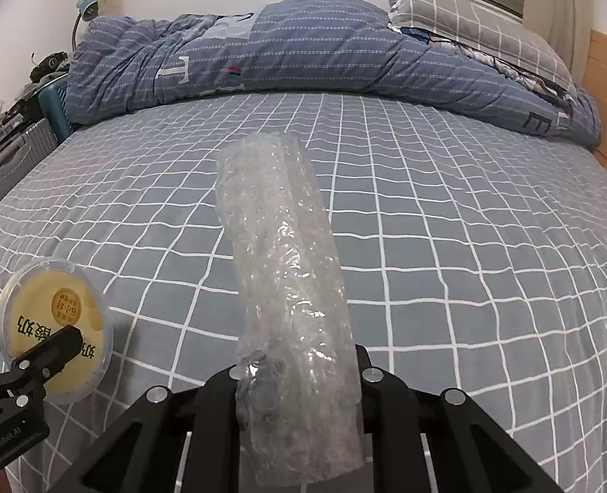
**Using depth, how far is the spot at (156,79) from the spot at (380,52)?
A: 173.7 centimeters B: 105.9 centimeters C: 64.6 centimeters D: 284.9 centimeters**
C

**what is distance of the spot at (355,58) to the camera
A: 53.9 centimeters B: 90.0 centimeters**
A

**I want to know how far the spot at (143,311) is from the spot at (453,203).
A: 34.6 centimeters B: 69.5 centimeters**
A

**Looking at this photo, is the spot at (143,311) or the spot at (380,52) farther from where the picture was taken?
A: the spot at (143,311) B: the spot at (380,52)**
B

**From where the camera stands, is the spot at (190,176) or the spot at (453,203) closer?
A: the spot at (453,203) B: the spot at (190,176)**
A

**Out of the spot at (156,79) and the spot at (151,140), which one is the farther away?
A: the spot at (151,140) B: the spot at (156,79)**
B

